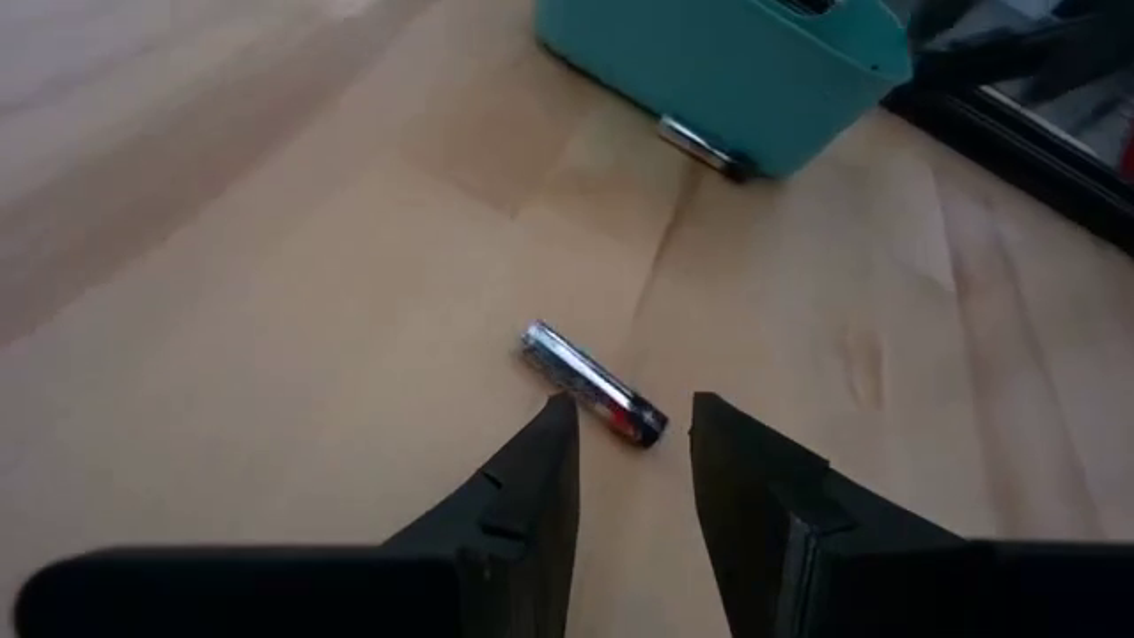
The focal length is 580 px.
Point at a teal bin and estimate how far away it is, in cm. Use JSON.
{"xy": [766, 71], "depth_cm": 21.1}
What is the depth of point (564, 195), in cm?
19.6
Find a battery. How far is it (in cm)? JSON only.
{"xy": [635, 419], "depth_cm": 14.6}
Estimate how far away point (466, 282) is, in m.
0.16
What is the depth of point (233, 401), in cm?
11.8
